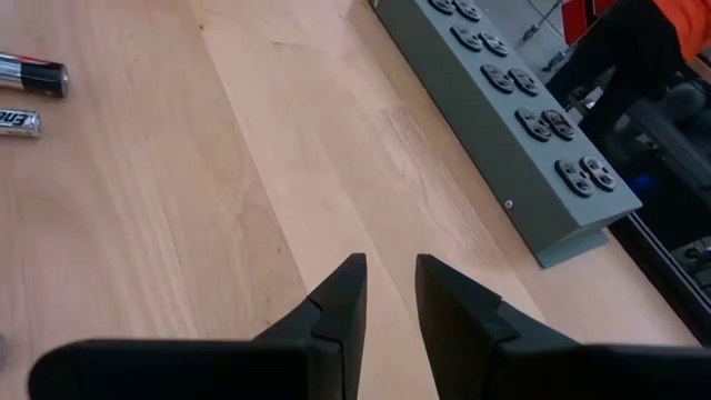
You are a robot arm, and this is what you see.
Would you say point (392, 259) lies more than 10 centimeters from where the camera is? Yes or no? Yes
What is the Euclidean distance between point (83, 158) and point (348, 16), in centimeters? ~26.0 centimeters
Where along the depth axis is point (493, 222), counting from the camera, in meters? ~0.258 meters
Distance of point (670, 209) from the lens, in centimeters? ~187.4 centimeters
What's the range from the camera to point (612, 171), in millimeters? ~293 millimeters
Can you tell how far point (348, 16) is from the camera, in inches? ~13.1 inches
